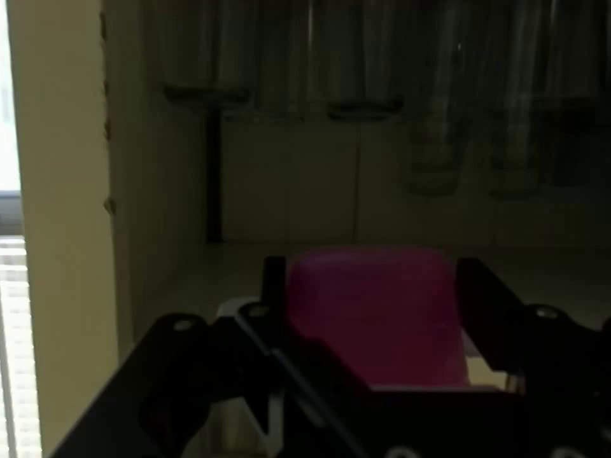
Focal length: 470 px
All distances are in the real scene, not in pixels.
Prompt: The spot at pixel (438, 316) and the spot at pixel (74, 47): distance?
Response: Approximately 8 inches.

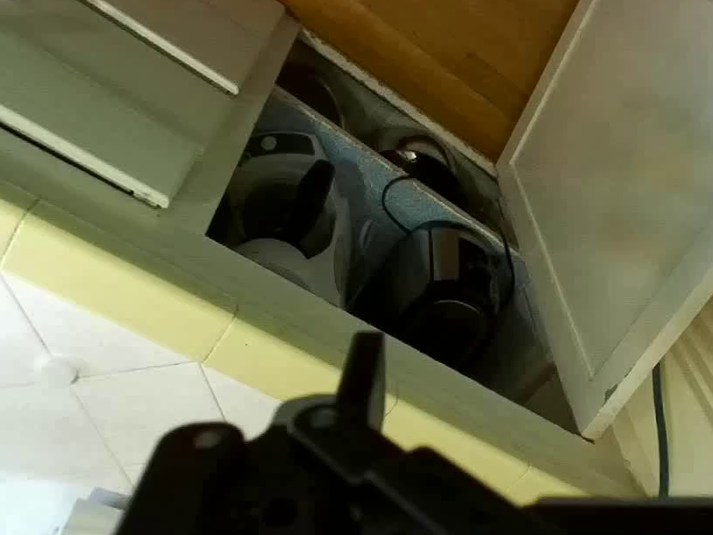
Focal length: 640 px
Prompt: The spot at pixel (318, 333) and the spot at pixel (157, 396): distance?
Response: Approximately 5 inches.

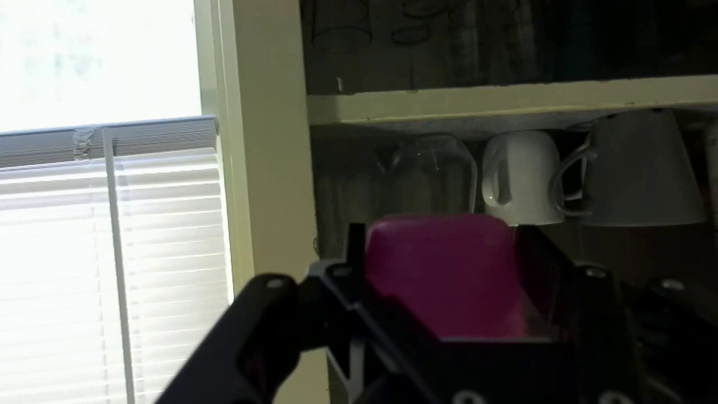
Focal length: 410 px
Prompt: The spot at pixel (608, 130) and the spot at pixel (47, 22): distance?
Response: Approximately 30 inches.

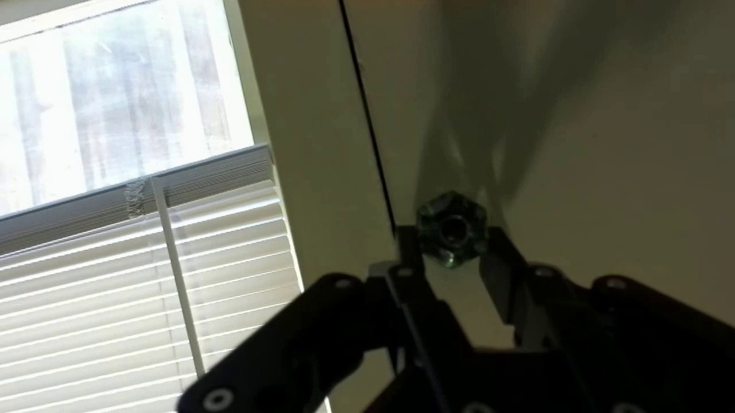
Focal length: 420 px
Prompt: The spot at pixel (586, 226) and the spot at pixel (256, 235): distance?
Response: Approximately 16 inches.

